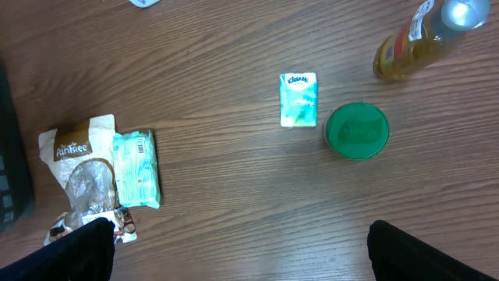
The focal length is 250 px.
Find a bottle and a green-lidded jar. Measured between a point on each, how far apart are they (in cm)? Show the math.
Bottle: pixel (432, 33), depth ≈ 21.2 cm
Green-lidded jar: pixel (355, 127), depth ≈ 28.3 cm
Gap in the image plane ≈ 8.4 cm
Depth gap = 28.3 − 21.2 = 7.1 cm
Total distance = √(gap in the image plane² + depth gap²) = √(8.4² + 7.1²) = 11.0 cm
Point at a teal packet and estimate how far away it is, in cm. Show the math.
Location: (134, 152)
Edge pixels: (133, 132), (138, 205)
Size in the image = √((138 − 133)² + (205 − 132)²) = 73 px
Real size ≈ 12.2 cm
Distance = focal length × real size ÷ size in the image = 250 × 12.2 ÷ 73 = 41.8 cm
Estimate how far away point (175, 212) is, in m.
0.43
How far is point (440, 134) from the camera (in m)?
0.34
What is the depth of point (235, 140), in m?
0.40
